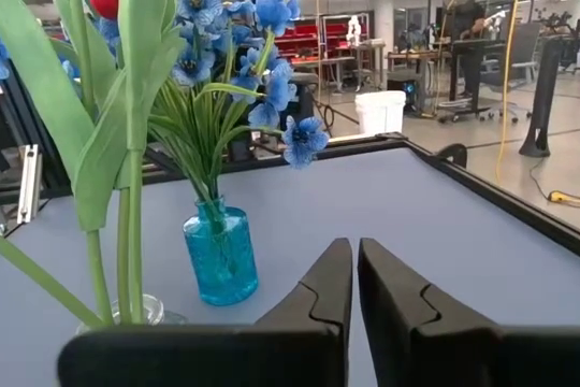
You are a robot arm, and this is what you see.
distance from camera to the green stem at (122, 213), in centimeters? Use a full sentence. The camera's distance to the green stem at (122, 213) comes out to 16.2 centimetres.
distance from camera to the blue vase, in centimeters? Use a full sentence. The camera's distance to the blue vase comes out to 33.1 centimetres.
10 centimetres: is the blue vase wider than that? Answer yes or no. no
How far apart are the blue vase at (216, 230) and the green stem at (122, 213) in real space, point to point, in centimeters? Use a full sentence. The real-world distance between the blue vase at (216, 230) and the green stem at (122, 213) is approximately 17.1 centimetres.
